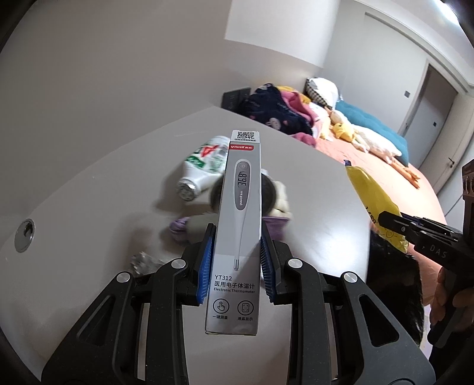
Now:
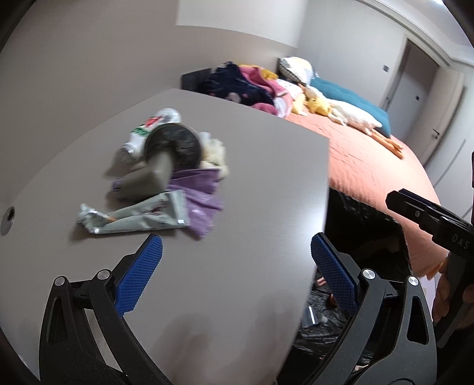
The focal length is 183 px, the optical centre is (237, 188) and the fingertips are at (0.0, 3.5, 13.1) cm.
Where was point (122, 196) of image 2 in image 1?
[184, 239]
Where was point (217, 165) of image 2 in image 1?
[283, 212]
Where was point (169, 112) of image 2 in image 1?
[225, 142]
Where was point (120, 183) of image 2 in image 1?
[183, 225]
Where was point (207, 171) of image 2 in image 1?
[277, 220]
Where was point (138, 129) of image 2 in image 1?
[193, 158]
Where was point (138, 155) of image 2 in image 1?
[198, 192]
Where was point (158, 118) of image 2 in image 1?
[214, 148]
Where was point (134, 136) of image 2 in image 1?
[192, 167]
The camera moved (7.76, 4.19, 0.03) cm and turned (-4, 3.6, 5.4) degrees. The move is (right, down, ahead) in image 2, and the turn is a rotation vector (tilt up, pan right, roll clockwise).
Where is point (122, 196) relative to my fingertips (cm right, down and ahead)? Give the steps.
Same point in image 1: (184, 239)
Lens distortion: too large to triangulate
Estimated depth ≈ 19.5 cm
Right of the camera ≈ -14.4 cm
Down from the camera ≈ 1.0 cm
Offset = (right, down, depth) - fingertips = (-14.4, 1.0, 19.5) - (0.0, 3.5, 13.1) = (-14.4, -2.5, 6.4) cm
Would closing now pinch that exact spot? no
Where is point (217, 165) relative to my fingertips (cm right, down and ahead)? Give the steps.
Same point in image 1: (283, 212)
Lens distortion: small
Corrected for the turn = (283, 212) rotated by (4, -3.6, -5.4) degrees = (272, 195)
Shift in x = 272 - 217 = 55 px
Pixels from centre = 272 - 237 = 35 px
Depth = (focal length * move right - pixels from centre * move ahead) / shift = (183 * 7.76 - 35 * 0.03) / 55 = (1420.08 - 1.05) / 55 = 1419.03 / 55 = 25.8 cm
Right of the camera = (x - centre x) * depth / focal length = (217 - 237) * 25.8 / 183 = -2.8 cm
Down from the camera = (y - centre y) * depth / focal length = (165 - 188) * 25.8 / 183 = -3.2 cm
Offset = (right, down, depth) - fingertips = (-2.8, -3.2, 25.8) - (0.0, 3.5, 13.1) = (-2.8, -6.7, 12.7) cm
Would closing now pinch that exact spot? no
